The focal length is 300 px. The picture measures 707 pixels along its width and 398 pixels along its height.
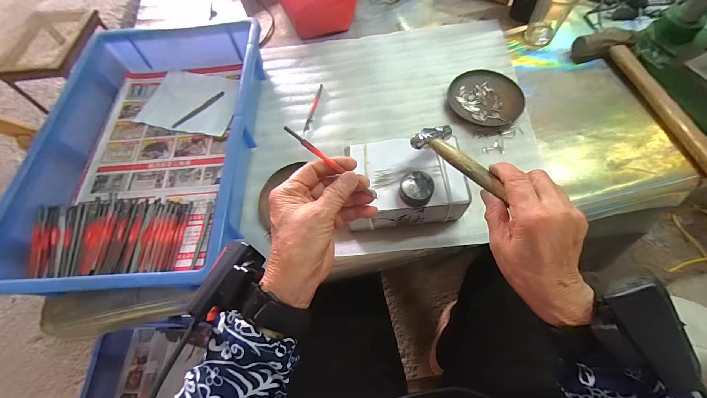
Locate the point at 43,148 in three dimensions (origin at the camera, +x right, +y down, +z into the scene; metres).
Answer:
(-0.414, -0.067, 0.397)

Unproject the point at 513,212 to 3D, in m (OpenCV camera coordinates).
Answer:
(0.136, 0.011, 0.252)

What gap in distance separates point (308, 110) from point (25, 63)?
1214 millimetres

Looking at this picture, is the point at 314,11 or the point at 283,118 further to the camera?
the point at 314,11

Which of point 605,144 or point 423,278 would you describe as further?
point 423,278

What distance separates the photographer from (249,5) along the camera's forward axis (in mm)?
653

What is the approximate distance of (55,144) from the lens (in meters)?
0.413

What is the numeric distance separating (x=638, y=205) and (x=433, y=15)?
481 millimetres

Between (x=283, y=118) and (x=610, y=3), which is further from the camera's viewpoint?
(x=610, y=3)

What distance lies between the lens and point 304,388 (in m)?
0.357

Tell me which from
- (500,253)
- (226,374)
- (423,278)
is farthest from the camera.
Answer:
(423,278)

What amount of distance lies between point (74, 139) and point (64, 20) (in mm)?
1024

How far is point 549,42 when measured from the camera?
535mm

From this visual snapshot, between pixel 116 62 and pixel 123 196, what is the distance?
0.282m

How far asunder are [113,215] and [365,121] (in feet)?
1.242

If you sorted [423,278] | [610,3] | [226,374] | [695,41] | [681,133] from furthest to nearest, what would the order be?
[423,278] → [610,3] → [695,41] → [681,133] → [226,374]

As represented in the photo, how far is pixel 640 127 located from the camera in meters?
0.449

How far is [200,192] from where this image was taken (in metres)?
0.436

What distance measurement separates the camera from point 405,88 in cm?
49.7

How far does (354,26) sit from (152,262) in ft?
1.769

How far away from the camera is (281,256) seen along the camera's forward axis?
235mm

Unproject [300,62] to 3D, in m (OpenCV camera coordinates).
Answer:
(-0.099, -0.256, 0.554)

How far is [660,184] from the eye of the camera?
41.9cm
